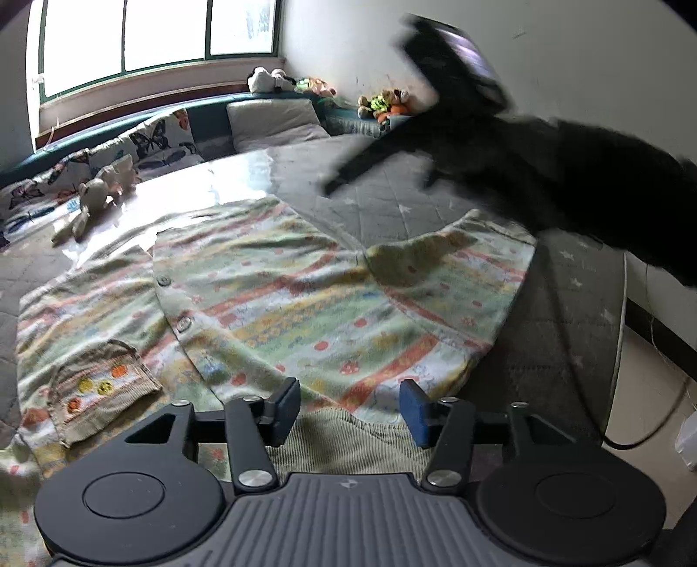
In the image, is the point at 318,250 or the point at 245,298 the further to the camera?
the point at 318,250

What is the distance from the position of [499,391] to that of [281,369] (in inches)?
5.67

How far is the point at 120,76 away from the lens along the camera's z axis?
4.501 ft

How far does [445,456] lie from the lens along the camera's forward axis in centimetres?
6.9

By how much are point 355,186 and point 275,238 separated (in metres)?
0.192

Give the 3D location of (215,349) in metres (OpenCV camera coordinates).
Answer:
(-0.088, 0.027, 0.195)

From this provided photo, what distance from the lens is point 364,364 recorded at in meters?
0.200

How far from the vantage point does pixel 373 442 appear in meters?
0.155

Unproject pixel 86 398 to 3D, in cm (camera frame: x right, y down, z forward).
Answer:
(-17.2, 5.9, 15.2)

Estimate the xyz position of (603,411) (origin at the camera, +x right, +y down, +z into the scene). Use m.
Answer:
(0.192, 0.079, 0.182)

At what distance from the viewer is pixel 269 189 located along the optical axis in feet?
1.413

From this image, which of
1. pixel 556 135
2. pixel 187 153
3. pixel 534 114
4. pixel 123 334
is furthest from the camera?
pixel 187 153

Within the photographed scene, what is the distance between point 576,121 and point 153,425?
5.835ft

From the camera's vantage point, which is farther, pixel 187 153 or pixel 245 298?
pixel 187 153

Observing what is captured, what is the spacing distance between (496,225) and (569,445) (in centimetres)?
38.2

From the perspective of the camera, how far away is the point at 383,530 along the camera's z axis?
47 millimetres

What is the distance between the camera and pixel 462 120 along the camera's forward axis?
18.1cm

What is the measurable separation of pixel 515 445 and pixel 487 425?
0.065ft

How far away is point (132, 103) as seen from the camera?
4.321ft

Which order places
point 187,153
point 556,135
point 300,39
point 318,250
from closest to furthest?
point 556,135 → point 318,250 → point 187,153 → point 300,39

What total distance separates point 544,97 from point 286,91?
158.4cm

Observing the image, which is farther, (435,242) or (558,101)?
(558,101)

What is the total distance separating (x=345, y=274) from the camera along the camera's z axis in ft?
0.878
